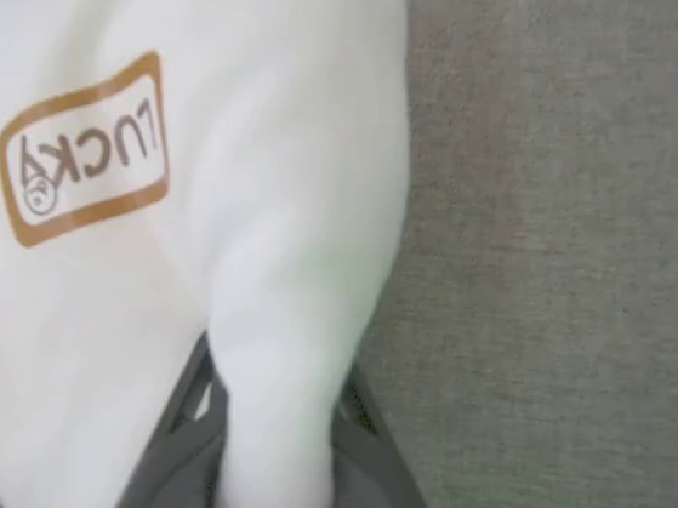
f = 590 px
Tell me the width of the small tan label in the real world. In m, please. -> 0.022 m
